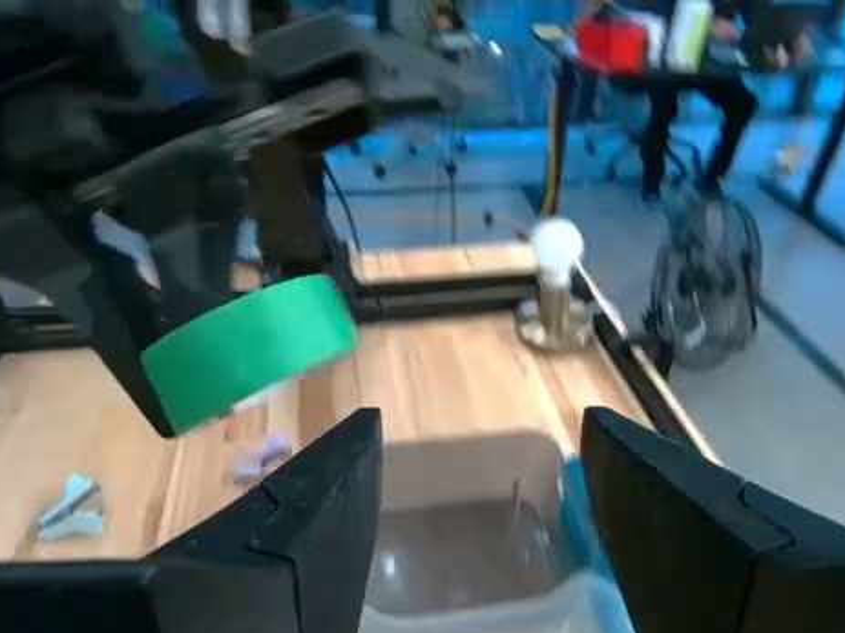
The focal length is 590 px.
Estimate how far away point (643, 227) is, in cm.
283.5
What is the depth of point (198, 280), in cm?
18.1
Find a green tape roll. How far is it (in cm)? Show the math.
Location: (280, 331)
Edge pixels: (157, 391), (344, 300)
Size in pixels = √((344 - 157)² + (391 - 300)²) = 208 px
Actual size ≈ 6.0 cm
Depth = focal length × actual size / size in pixels = 590 × 6.0 / 208 = 17.0 cm
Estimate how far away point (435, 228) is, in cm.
274.8
